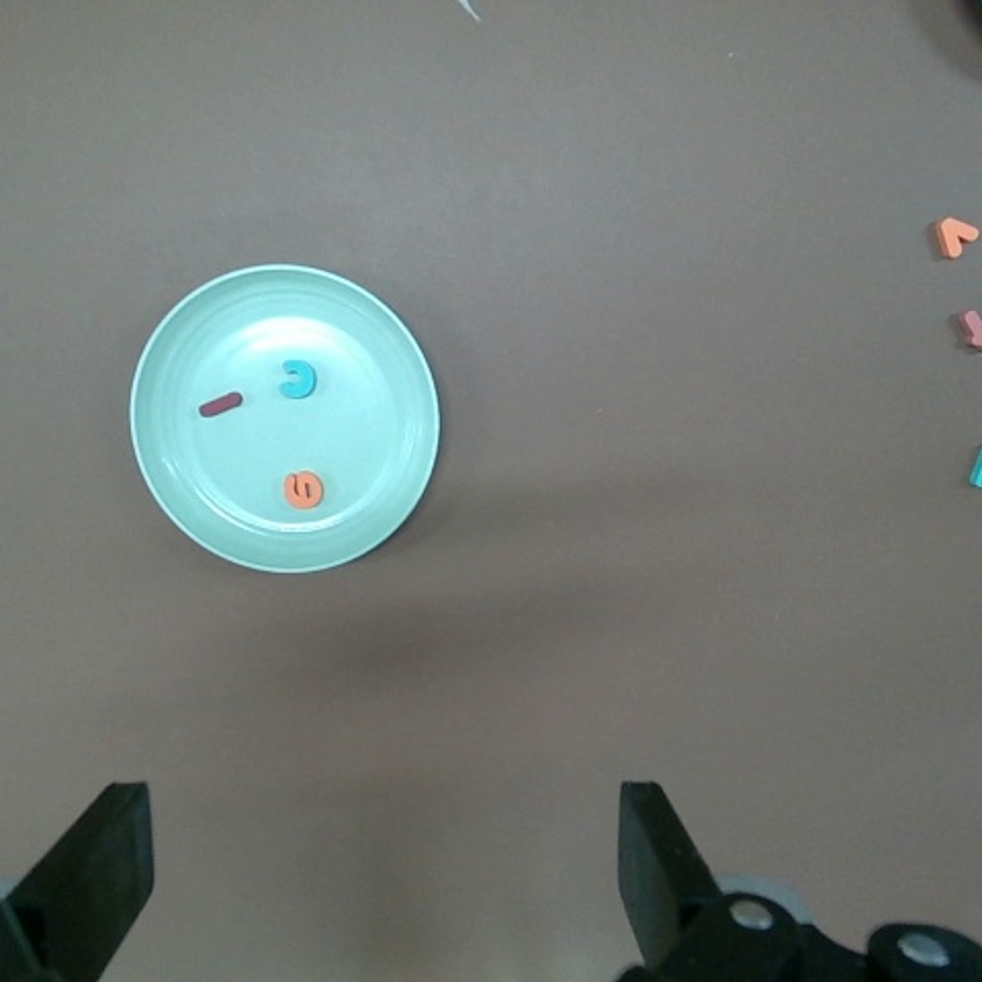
> My fingers need to get to the green plate at (283, 393). Left or right, up or down, forward or back, by how much each?
Options: left by 92 mm; up by 100 mm; forward by 369 mm | right by 92 mm; up by 100 mm; forward by 369 mm | left by 92 mm; down by 100 mm; forward by 369 mm | right by 92 mm; down by 100 mm; forward by 369 mm
left by 92 mm; up by 100 mm; forward by 369 mm
